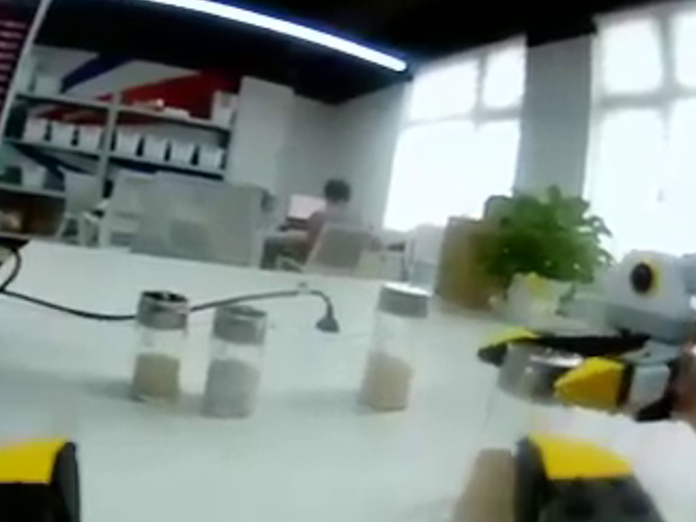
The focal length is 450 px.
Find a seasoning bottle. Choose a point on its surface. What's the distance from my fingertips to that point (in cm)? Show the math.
Where the fingertips would meet: pixel (293, 421), depth: about 12.4 cm
Seasoning bottle: pixel (237, 327), depth: about 35.9 cm
Forward = object depth - fingertip depth = 35.9 - 12.4 = 23.5 cm
Right of the fingertips: about -5.0 cm
Down from the fingertips: about 1.4 cm
Total distance = sqrt(forward^2 + right^2 + down^2) = sqrt(23.5^2 + (-5.0)^2 + 1.4^2) = 24.1 cm
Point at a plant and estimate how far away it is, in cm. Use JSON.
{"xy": [548, 233], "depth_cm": 99.7}
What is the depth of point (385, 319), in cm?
43.3
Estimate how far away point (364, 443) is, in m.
0.353
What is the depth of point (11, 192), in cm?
442.2
